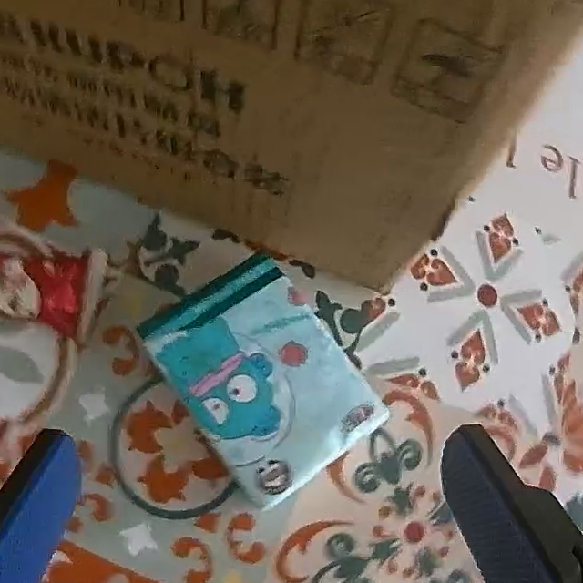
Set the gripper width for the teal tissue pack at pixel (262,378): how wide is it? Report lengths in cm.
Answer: Maybe 5 centimeters.
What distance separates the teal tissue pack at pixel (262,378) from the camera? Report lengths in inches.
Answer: 7 inches or so.
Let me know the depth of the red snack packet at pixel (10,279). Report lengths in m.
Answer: Estimated at 0.19 meters.
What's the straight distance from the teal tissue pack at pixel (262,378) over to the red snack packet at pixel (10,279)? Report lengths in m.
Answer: Roughly 0.10 meters in a straight line.
